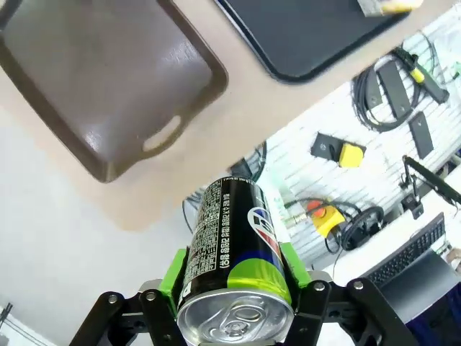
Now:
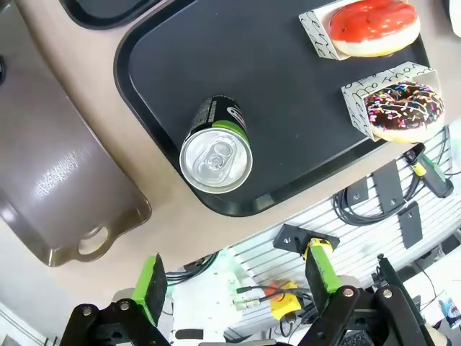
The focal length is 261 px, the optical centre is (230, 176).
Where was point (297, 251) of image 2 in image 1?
[333, 159]
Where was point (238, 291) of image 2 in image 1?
[285, 207]
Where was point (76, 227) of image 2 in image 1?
[143, 125]
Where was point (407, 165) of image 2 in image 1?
[407, 75]
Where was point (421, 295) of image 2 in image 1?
[444, 210]
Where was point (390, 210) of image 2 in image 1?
[401, 116]
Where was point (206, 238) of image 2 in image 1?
[270, 116]
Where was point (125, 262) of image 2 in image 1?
[191, 158]
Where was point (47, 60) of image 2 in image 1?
out of view
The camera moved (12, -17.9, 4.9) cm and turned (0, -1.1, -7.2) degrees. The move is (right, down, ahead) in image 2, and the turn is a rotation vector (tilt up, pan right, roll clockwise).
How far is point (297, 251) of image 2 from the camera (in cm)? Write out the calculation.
In image 1: (333, 159)
Lens distortion: too large to triangulate
Estimated depth ≈ 56.2 cm
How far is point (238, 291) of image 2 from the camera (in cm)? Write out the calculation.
In image 1: (285, 207)
Lens distortion: too large to triangulate
Estimated depth ≈ 57.5 cm
